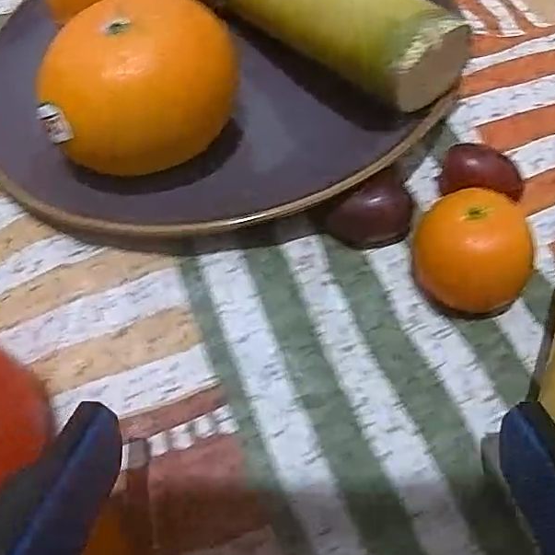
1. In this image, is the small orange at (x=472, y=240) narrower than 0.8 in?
No
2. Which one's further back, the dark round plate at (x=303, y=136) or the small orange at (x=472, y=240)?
dark round plate
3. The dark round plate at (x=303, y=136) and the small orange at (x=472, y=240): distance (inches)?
2.7
